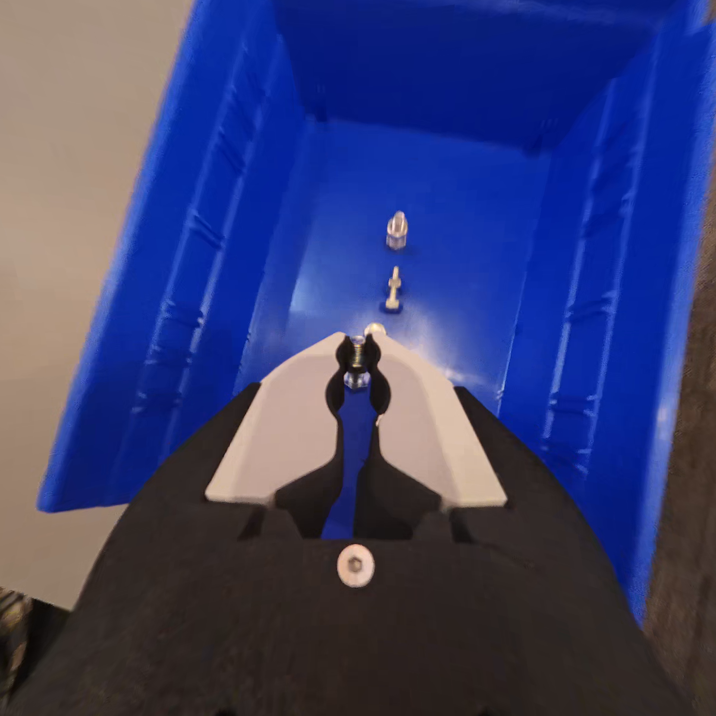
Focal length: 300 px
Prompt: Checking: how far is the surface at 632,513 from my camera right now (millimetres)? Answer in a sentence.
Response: The surface at 632,513 lies at roughly 103 millimetres from the camera.

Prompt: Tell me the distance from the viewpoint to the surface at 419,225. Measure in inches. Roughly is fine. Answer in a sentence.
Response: Looking through the camera, the surface at 419,225 is about 9 inches away.

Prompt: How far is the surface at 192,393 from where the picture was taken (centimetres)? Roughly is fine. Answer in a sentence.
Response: The surface at 192,393 has a depth from the camera of 17 centimetres.

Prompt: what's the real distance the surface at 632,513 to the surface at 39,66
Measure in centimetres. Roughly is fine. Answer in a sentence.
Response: The direct distance between the surface at 632,513 and the surface at 39,66 works out to 49 centimetres.

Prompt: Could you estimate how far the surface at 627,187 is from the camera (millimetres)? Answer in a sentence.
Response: The camera sees the surface at 627,187 at a depth of 138 millimetres.

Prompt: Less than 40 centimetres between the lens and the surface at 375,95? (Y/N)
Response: Y

